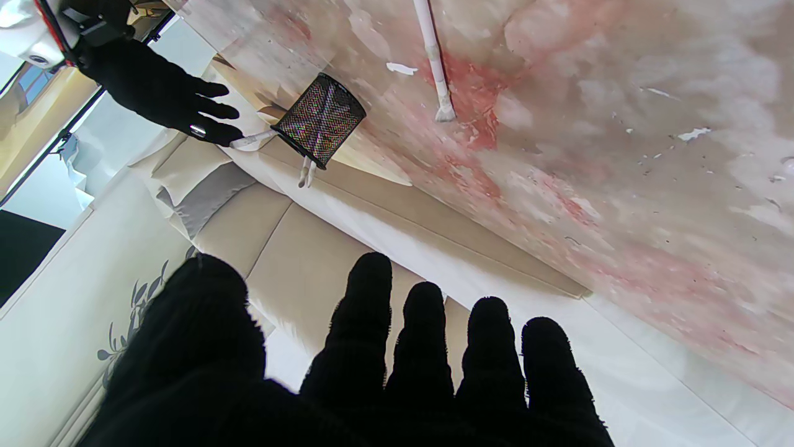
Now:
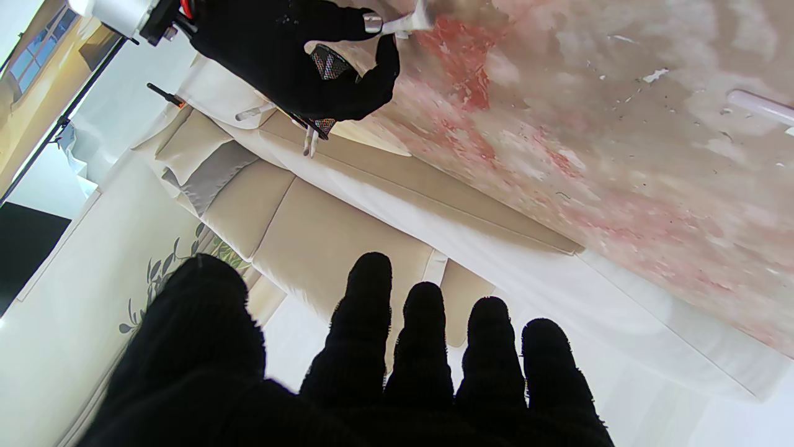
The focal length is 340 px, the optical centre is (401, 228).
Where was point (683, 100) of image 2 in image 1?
[725, 163]
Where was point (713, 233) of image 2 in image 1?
[742, 297]
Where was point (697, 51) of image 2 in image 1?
[750, 113]
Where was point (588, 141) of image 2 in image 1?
[606, 192]
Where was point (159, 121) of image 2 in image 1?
[158, 139]
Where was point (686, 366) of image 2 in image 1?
[704, 429]
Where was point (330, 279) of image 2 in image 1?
[318, 311]
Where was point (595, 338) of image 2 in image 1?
[604, 392]
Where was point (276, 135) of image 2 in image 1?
[275, 158]
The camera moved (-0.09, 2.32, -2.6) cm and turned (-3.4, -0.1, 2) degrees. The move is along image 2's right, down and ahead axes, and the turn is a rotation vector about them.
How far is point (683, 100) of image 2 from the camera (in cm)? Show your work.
Match in image 1: (725, 163)
Lens distortion: small
Without the rotation = (725, 163) rotated by (3.4, 0.1, -2) degrees = (728, 130)
Parallax in x = 728 − 683 = 45 px
Pixels from centre = 728 − 401 = 327 px
Depth = (focal length × move right − pixels from centre × move ahead) ÷ parallax = (340 × (-0.09) − 327 × (-2.6)) ÷ 45 = (-30.6 − (-850.2)) ÷ 45 = 819.6 ÷ 45 = 18.2 cm
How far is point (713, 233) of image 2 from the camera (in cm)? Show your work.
Match in image 1: (742, 297)
Lens distortion: small
Without the rotation = (742, 297) rotated by (3.4, 0.1, -2) degrees = (742, 265)
Parallax in y = 265 − 233 = 32 px
Pixels from centre = 265 − 228 = 37 px
Depth = (focal length × move down − pixels from centre × move ahead) ÷ parallax = (340 × 2.32 − 37 × (-2.6)) ÷ 32 = (788.8 − (-96.2)) ÷ 32 = 885 ÷ 32 = 27.7 cm
